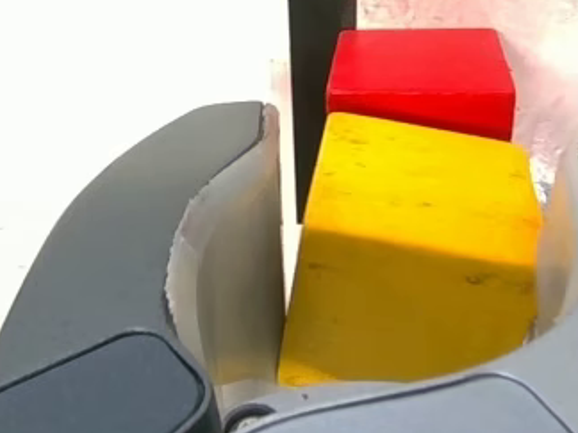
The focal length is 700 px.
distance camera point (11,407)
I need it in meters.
About 0.069m.
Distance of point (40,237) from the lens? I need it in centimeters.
23.9cm.
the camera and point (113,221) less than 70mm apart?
no
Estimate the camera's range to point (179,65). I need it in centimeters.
It's about 19.5cm away.
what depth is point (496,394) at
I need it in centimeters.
Close to 6.2cm.
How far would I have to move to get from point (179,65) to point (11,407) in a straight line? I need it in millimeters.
My estimate is 141mm.
